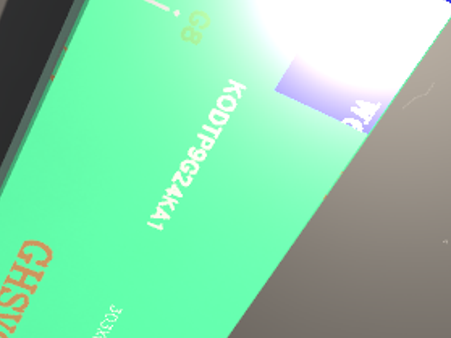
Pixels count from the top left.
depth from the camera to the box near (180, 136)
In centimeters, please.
It's about 17.8 centimeters away.
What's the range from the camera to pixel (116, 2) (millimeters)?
Estimated at 162 millimeters.
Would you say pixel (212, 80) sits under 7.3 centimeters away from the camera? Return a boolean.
False
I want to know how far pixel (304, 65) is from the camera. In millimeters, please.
It's about 174 millimeters away.
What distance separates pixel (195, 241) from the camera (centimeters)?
19.1 centimeters.
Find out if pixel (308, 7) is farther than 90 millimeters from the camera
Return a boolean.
True
